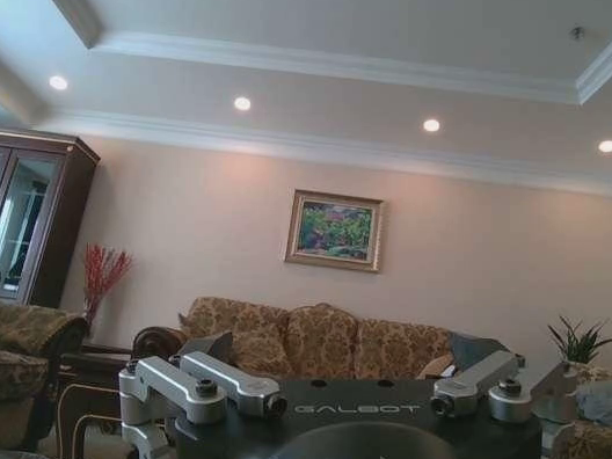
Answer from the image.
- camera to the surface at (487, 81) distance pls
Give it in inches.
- Approx. 122.5 inches
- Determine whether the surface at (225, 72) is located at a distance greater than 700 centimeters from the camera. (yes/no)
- No
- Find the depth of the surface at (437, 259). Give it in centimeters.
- Approx. 379.5 centimeters
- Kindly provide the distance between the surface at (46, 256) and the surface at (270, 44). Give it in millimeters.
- Approx. 2312 millimeters
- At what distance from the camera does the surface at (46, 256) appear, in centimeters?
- Approx. 349.7 centimeters
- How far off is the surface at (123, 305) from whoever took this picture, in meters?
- Approx. 3.714 meters
